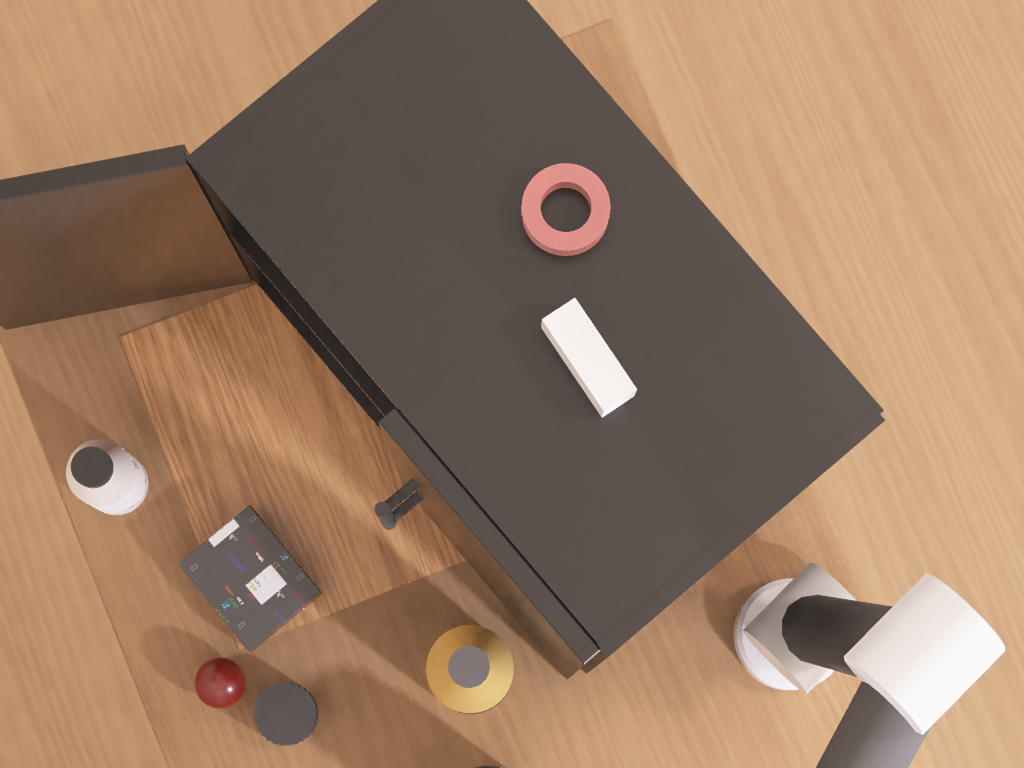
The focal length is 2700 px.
the cap @ x=286, y=714 distance from viewpoint - 2.08 meters
the ball @ x=220, y=683 depth - 2.07 meters
the box @ x=250, y=578 distance from the bottle @ x=470, y=669 - 0.24 meters
the point at x=351, y=722 distance from lens - 2.11 meters
the bottle @ x=470, y=669 depth value - 1.94 meters
the box @ x=250, y=578 depth estimate - 2.09 meters
the point at x=497, y=497 distance from viewpoint - 1.68 meters
